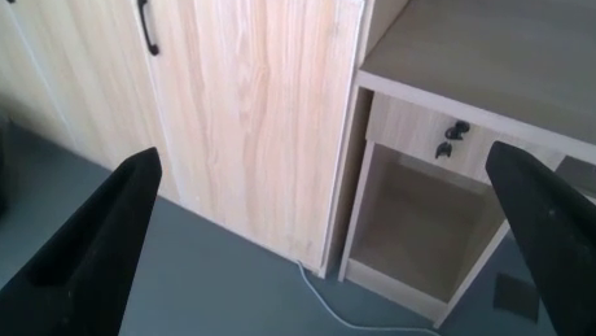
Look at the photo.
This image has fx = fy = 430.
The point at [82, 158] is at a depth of 136 cm.
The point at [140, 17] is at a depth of 74 cm.
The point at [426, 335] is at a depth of 106 cm.
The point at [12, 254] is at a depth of 114 cm.
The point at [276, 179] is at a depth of 92 cm.
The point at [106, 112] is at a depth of 105 cm.
